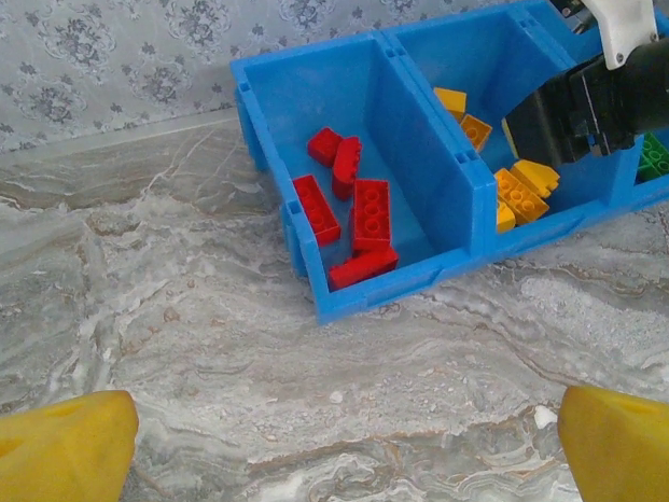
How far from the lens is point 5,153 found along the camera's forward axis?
0.476 metres

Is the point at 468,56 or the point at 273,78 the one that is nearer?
the point at 273,78

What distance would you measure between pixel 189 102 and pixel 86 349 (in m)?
0.302

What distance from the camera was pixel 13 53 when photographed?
40.4 cm

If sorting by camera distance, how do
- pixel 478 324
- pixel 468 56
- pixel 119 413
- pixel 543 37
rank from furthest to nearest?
pixel 468 56 → pixel 543 37 → pixel 478 324 → pixel 119 413

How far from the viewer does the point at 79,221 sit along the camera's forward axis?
1.413 feet

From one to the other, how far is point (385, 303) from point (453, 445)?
129 mm

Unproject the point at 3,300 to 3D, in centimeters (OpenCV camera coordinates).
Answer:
(-30.5, 4.5, 38.9)

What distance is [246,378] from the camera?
36.4cm

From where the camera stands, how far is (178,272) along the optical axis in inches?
16.08

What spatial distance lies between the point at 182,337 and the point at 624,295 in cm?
42.7

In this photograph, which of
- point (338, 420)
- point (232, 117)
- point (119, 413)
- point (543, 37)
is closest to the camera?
point (119, 413)

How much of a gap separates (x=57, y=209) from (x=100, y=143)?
0.302 ft

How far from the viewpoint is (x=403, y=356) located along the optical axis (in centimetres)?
37.8

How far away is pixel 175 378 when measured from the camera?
1.185ft

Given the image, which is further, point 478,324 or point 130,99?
point 130,99

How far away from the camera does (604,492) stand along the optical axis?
0.077 m

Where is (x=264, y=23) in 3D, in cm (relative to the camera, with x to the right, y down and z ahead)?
(-7.6, -24.6, 45.7)

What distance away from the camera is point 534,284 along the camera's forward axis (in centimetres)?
41.6

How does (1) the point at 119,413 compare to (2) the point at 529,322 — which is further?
(2) the point at 529,322

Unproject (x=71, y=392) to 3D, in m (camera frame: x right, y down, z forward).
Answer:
(-0.220, 0.119, 0.352)

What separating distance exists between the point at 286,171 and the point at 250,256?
0.120 metres

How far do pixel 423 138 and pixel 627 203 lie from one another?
0.685 feet
